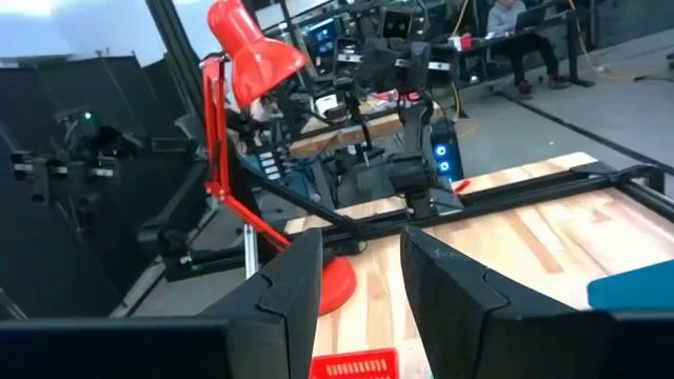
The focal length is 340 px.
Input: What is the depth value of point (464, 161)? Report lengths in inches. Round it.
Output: approximately 119 in
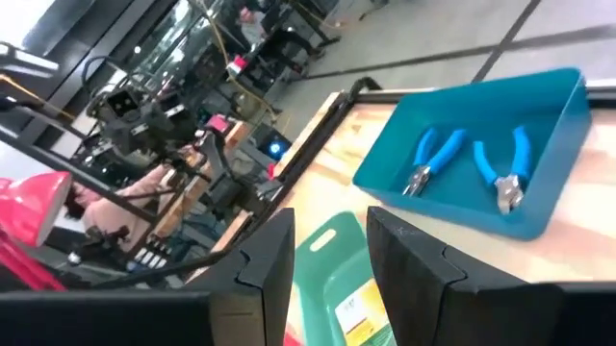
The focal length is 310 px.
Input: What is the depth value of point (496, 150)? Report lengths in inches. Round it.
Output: approximately 16 in
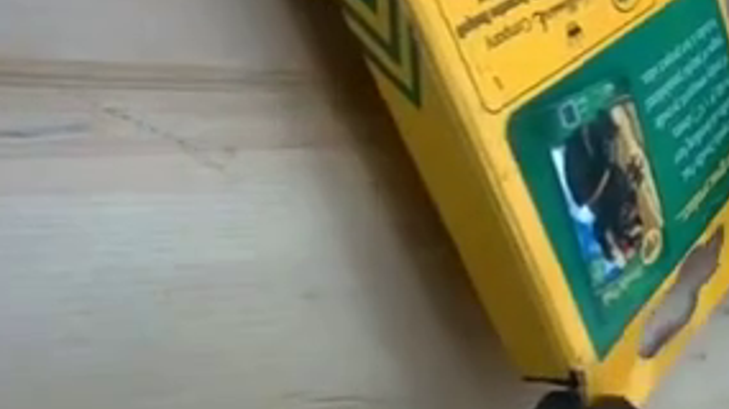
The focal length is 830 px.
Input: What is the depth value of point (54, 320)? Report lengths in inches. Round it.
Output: approximately 3 in
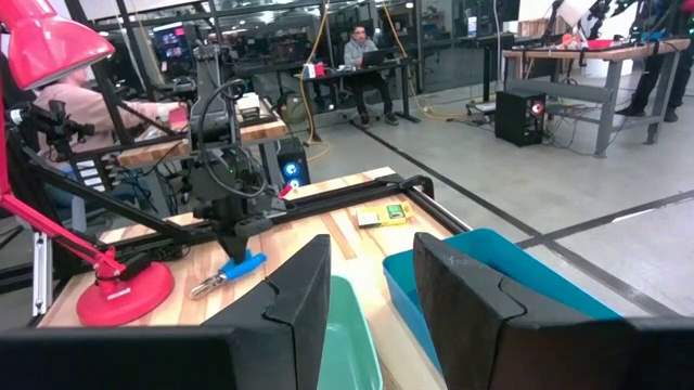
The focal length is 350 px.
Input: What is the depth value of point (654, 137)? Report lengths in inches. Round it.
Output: approximately 123 in
